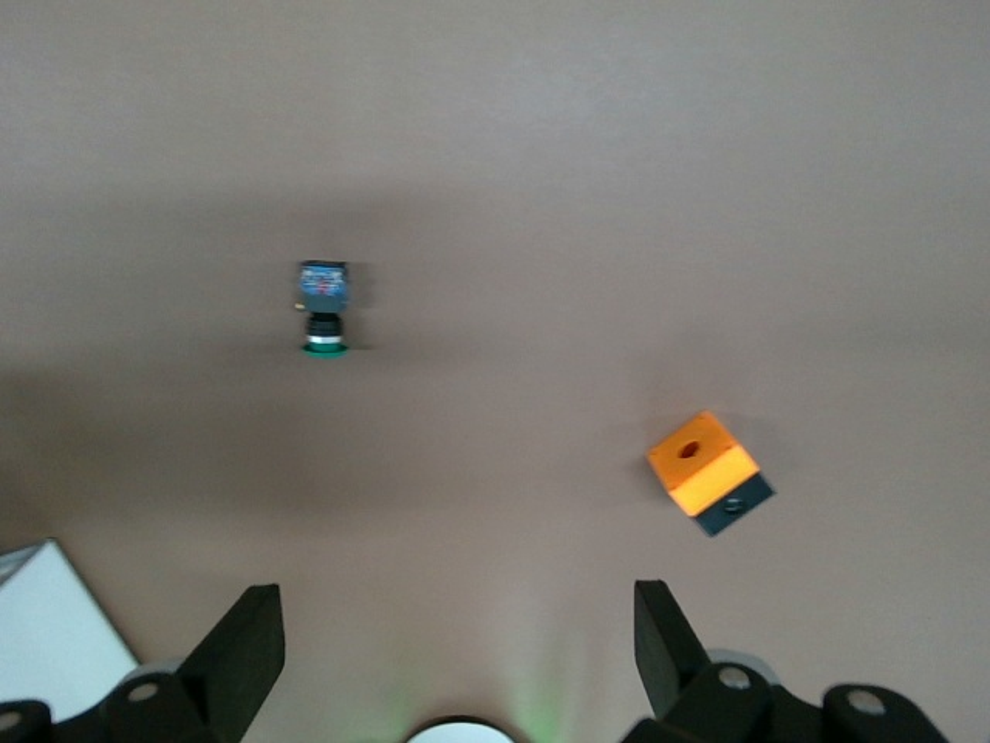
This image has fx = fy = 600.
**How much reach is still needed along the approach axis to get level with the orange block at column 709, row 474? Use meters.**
0.343

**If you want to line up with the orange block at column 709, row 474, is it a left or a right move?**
right

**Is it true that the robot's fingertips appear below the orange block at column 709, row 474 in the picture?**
yes

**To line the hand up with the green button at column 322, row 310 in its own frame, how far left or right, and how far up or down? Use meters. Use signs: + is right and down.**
[-0.131, -0.073]

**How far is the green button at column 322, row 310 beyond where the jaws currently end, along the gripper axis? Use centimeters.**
34.1

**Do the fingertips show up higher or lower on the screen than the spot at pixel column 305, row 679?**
higher

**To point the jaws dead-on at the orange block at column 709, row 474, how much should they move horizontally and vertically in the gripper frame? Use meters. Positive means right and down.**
[0.195, 0.067]

